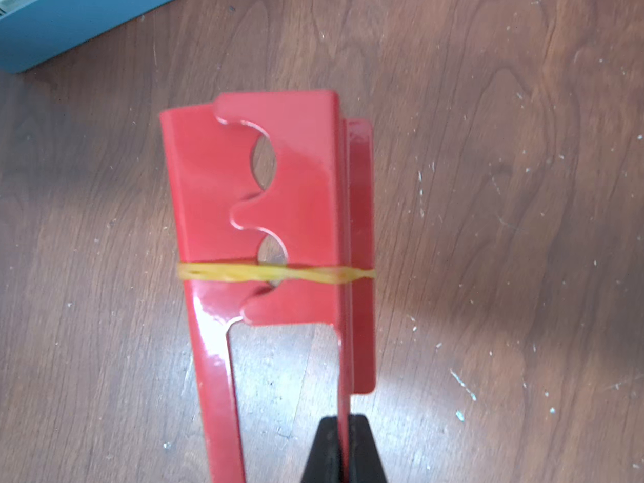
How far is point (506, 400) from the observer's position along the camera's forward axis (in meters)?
0.178

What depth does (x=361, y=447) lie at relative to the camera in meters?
0.079

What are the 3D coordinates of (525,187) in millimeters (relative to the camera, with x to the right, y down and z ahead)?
(112, -28, 180)

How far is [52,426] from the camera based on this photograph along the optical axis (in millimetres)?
239

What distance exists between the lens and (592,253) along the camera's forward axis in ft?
0.562

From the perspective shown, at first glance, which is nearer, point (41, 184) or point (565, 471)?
point (565, 471)

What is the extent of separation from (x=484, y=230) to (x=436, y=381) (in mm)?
82

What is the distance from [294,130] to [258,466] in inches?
7.82

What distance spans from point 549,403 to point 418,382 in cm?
7.0

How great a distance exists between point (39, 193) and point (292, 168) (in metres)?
0.252

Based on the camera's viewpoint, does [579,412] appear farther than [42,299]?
No

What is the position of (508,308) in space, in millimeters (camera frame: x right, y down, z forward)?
(102, 34, 179)

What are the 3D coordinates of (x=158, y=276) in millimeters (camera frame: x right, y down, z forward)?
(-101, 21, 227)

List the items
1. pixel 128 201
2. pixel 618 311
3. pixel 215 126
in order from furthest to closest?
pixel 128 201, pixel 618 311, pixel 215 126

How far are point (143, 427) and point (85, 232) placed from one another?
12.2 cm

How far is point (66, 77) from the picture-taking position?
0.247m

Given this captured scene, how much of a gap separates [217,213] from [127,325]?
0.619 feet

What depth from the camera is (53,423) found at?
239 millimetres

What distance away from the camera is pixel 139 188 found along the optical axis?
23.2 cm

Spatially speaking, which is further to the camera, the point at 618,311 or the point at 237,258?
the point at 618,311

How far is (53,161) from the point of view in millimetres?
247

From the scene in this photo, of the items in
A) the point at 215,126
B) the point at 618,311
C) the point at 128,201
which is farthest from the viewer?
the point at 128,201

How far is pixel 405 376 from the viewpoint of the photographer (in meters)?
0.189
